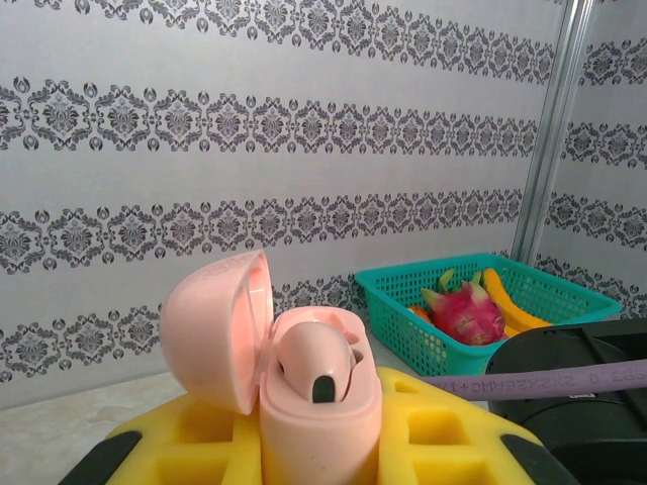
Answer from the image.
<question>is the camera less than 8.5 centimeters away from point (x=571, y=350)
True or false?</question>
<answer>False.</answer>
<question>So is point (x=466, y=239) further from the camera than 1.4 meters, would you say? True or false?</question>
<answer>False.</answer>
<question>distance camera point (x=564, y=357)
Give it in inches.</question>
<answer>About 5.8 inches.</answer>
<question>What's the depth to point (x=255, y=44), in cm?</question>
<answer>About 48.9 centimeters.</answer>
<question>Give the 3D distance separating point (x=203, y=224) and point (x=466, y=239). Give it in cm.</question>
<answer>About 51.4 centimeters.</answer>
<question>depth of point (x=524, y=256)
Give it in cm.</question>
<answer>About 84.7 centimeters.</answer>
